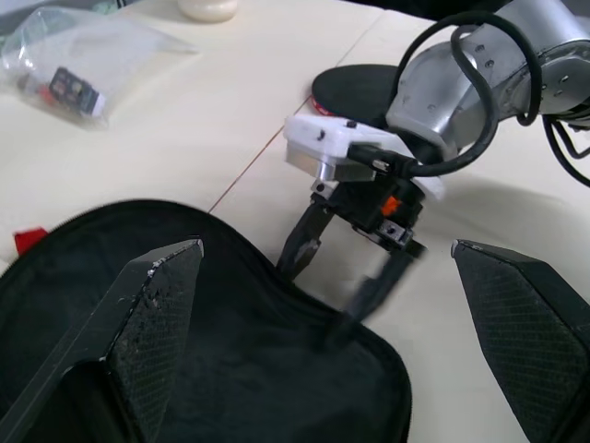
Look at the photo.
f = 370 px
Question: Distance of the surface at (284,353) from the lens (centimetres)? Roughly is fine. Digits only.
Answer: 23

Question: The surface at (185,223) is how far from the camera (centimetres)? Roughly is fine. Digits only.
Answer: 29

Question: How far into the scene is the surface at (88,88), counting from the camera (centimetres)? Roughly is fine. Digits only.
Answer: 37

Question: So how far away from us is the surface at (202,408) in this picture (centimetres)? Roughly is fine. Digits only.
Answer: 20

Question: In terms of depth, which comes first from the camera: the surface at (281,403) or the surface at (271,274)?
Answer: surface at (281,403)

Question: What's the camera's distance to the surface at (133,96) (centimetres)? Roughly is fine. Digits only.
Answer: 43

